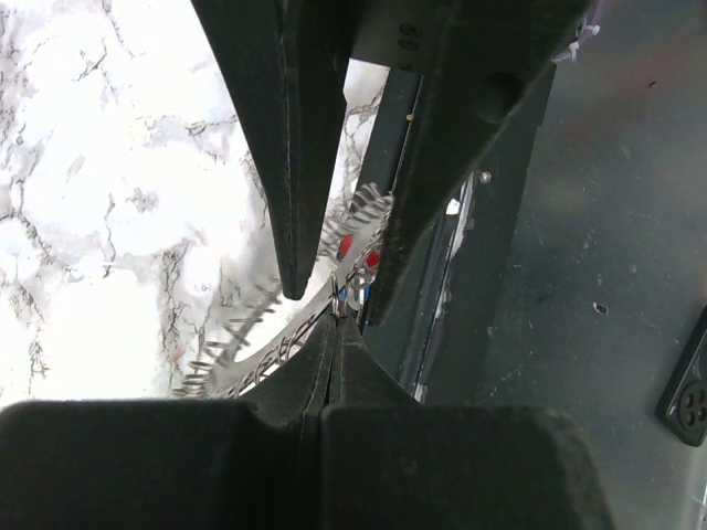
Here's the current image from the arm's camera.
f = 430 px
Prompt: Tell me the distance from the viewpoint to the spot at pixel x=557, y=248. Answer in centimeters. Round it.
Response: 43 centimetres

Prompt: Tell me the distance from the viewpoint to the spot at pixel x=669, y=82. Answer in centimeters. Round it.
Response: 49 centimetres

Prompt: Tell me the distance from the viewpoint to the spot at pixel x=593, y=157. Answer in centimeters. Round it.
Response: 44 centimetres

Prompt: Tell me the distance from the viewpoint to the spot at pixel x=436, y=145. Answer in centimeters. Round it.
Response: 9 centimetres

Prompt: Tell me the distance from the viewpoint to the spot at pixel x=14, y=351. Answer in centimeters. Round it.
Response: 26 centimetres

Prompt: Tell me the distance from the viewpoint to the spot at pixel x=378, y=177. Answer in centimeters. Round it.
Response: 35 centimetres

